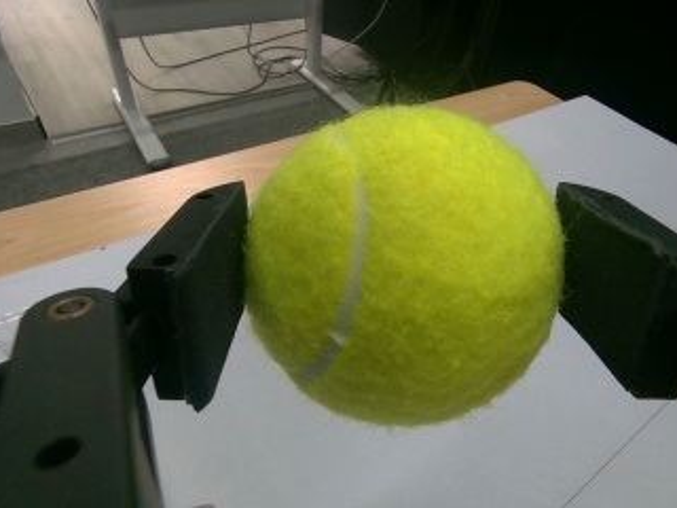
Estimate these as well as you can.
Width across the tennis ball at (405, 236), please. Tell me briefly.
Roughly 0.066 m.
